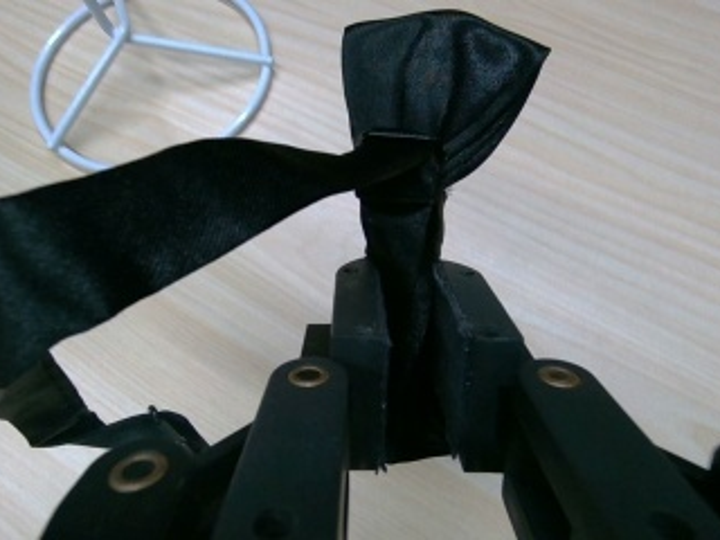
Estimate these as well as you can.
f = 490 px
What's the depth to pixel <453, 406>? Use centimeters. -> 8.1 cm.
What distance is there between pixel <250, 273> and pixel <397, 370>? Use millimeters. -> 152 mm.
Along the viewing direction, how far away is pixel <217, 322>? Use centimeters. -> 22.5 cm.
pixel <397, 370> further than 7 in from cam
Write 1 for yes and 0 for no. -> 0
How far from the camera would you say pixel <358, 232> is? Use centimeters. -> 23.6 cm.
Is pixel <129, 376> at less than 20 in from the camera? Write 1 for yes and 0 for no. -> 1
